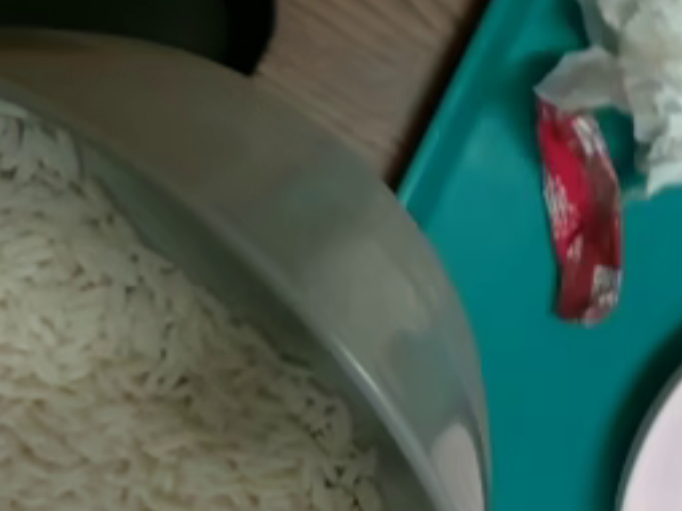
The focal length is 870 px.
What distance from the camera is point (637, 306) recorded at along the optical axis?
0.31m

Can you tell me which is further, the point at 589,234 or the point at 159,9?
the point at 589,234

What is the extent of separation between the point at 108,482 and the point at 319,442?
1.29 inches

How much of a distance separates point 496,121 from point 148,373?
7.45 inches

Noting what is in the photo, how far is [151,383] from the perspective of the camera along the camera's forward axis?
0.13 metres

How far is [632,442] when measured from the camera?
1.029 ft

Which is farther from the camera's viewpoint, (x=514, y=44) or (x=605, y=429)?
(x=605, y=429)

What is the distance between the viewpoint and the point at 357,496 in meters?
0.13

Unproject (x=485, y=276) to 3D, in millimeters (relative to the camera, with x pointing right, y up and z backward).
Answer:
(50, -7, -297)

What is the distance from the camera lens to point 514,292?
0.30 m

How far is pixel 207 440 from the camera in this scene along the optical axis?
132 mm

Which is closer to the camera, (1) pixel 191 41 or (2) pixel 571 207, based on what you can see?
(1) pixel 191 41

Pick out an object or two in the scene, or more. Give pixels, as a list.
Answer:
- white bowl [298, 228]

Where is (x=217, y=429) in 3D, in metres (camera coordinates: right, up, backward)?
(-0.017, -0.025, -0.131)

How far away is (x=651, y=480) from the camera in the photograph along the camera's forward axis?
0.31 metres

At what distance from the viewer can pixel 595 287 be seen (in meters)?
0.29
